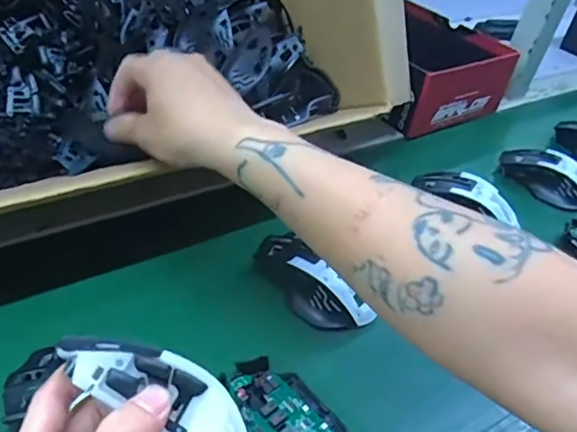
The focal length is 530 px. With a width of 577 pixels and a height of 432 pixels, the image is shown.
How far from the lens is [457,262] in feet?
0.90

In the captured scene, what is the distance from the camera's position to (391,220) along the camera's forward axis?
11.66 inches

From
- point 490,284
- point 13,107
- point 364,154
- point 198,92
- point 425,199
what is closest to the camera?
point 490,284

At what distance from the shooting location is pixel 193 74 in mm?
358

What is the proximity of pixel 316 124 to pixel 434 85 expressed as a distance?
0.21m

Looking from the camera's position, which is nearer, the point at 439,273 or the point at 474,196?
the point at 439,273

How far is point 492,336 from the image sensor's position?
0.897ft

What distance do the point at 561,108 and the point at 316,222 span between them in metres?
0.79

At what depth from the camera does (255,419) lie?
0.36 meters

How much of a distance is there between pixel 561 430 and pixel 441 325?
0.07 m

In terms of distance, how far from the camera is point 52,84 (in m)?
0.45

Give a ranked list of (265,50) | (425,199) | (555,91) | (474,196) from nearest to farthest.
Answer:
(425,199)
(265,50)
(474,196)
(555,91)

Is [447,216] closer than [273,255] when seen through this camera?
Yes

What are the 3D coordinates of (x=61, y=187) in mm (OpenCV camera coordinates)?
(-160, -20, 368)

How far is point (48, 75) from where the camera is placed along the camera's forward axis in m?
0.45

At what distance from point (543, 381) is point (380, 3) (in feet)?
1.65

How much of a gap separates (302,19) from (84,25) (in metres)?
0.23

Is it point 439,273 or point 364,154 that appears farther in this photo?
point 364,154

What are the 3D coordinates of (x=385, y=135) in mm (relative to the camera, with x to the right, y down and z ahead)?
(125, -104, 695)

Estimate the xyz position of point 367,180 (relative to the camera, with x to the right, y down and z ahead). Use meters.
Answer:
(0.046, -0.021, 0.313)

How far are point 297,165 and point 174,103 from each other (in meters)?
0.09

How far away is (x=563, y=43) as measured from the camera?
1046 millimetres

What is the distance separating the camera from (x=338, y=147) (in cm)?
67.6
